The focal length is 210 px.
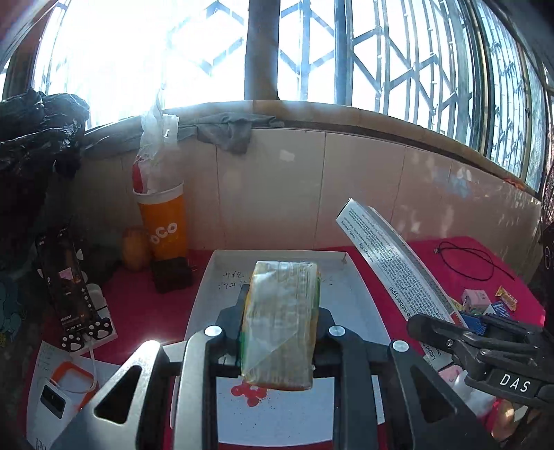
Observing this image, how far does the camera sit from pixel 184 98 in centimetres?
42.9

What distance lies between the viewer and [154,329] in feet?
0.855

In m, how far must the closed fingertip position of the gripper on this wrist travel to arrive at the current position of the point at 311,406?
0.179

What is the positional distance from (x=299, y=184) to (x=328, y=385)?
34.0 cm

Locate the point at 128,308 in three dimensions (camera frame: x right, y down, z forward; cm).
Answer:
(-24.5, 12.5, 28.2)

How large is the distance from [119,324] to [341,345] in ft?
1.123

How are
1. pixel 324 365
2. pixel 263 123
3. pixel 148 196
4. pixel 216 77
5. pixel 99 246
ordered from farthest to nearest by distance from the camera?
pixel 216 77, pixel 99 246, pixel 263 123, pixel 148 196, pixel 324 365

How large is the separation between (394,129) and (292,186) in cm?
28.9

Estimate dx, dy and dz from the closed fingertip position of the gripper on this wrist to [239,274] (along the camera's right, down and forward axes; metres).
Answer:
(-0.064, 0.038, 0.252)

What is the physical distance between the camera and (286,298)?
0.078 meters

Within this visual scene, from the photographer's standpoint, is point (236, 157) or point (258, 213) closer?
point (236, 157)

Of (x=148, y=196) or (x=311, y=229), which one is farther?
(x=311, y=229)

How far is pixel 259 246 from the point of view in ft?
1.494

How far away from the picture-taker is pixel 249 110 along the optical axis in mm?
341

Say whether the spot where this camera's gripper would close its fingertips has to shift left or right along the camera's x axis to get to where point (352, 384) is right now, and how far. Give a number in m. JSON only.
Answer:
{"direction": "right", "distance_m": 0.024}

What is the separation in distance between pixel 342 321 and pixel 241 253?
0.208 m

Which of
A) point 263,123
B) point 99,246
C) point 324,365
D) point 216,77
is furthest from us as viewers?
point 216,77

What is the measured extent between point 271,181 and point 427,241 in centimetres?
48.5

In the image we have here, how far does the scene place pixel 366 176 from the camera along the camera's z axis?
406 millimetres

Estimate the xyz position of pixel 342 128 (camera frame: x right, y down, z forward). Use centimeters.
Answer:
(14.1, -21.7, 38.4)

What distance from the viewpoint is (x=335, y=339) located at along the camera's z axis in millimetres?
74

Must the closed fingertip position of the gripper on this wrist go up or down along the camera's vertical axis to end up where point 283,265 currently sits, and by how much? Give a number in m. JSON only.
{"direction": "up", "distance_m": 0.022}

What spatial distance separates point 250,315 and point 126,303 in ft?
1.118

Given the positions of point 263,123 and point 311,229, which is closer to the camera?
point 263,123

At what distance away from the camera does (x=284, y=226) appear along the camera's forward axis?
0.439 metres

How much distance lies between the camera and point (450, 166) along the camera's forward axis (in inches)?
16.32

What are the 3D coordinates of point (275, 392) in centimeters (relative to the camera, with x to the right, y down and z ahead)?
(0.2, 18.7, 20.2)
